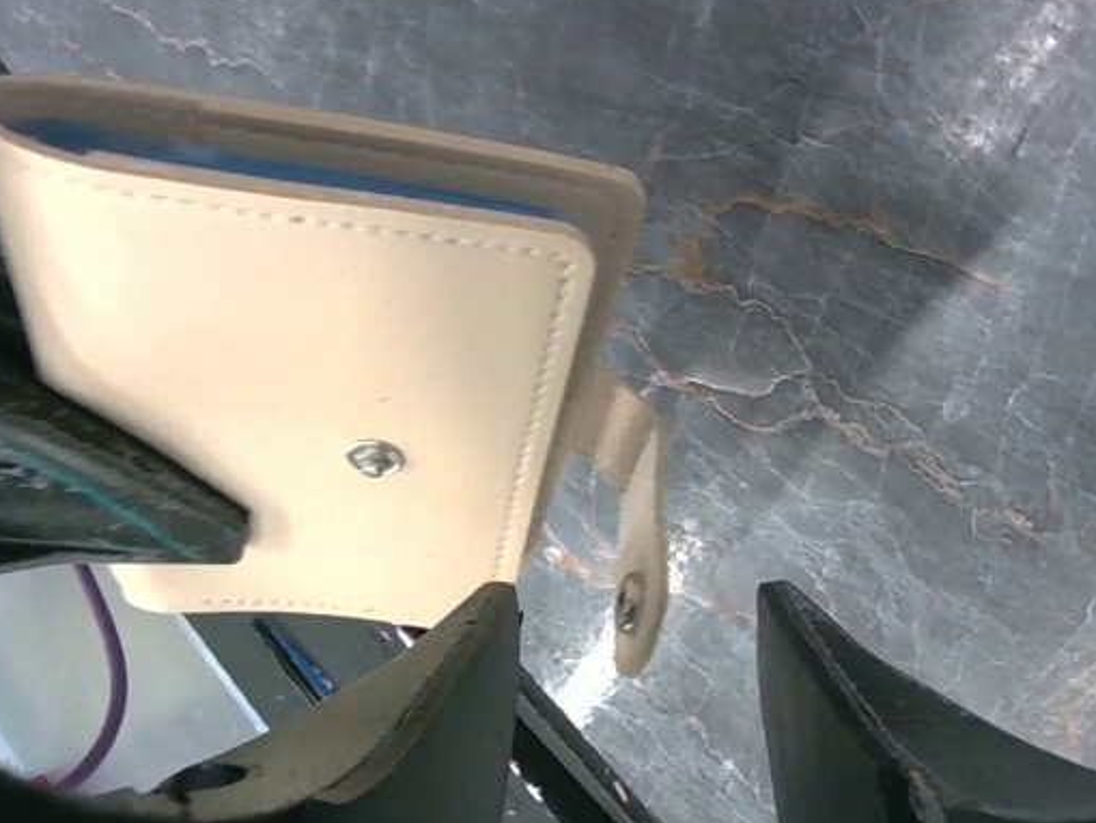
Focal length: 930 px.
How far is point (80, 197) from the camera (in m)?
0.105
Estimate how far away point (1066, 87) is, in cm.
14.9
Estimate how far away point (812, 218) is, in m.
0.182
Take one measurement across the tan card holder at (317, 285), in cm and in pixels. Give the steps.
Real span: about 8.9 cm
Edges: (27, 331), (654, 416)
Span in the image = sqrt((654 - 27)^2 + (416 - 331)^2) = 633 px
